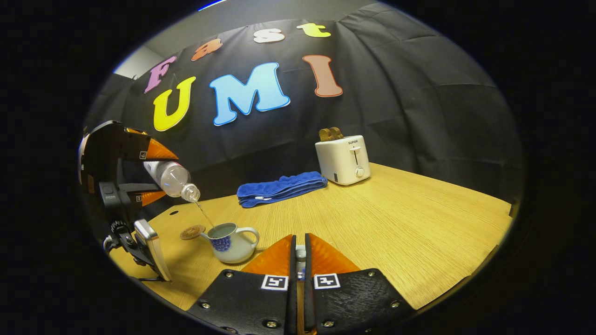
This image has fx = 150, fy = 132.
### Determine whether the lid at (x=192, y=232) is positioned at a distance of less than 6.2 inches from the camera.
no

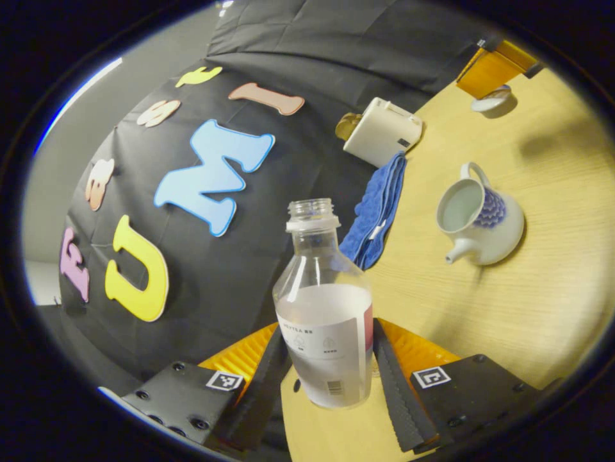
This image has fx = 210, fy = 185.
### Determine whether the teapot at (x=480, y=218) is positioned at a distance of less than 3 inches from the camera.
no

